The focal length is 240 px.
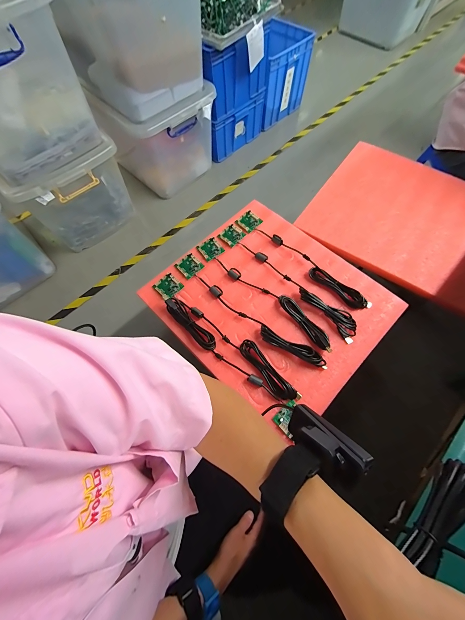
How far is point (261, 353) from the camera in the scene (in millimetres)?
538

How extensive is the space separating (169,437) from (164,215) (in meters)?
1.56

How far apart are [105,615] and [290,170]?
178.6 centimetres

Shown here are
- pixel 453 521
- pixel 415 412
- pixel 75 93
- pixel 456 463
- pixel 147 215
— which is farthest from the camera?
pixel 147 215

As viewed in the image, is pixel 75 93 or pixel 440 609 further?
pixel 75 93

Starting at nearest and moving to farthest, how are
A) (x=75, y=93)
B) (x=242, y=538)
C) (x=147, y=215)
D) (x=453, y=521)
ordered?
(x=453, y=521) < (x=242, y=538) < (x=75, y=93) < (x=147, y=215)

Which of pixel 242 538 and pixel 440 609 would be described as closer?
pixel 440 609

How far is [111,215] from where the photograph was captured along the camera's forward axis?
1.25 m

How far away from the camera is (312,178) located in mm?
1504

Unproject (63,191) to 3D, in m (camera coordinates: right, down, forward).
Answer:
(-0.684, -0.480, 0.991)

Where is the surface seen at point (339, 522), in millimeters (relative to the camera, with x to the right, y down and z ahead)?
(69, 137, 157)

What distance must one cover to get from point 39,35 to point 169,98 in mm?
474

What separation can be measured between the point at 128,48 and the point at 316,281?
3.635ft

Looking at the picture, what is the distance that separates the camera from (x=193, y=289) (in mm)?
619

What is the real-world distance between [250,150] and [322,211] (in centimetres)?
121.4

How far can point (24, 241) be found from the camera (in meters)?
1.05

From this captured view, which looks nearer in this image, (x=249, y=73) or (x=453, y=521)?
(x=453, y=521)

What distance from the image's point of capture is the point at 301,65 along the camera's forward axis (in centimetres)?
153.6

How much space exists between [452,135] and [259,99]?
111.9 centimetres

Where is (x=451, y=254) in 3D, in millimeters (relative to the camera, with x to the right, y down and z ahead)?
(570, -144, 638)

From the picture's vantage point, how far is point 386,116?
63.53 inches

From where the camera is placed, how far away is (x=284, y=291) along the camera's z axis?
2.004ft

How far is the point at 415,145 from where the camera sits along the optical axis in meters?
1.47
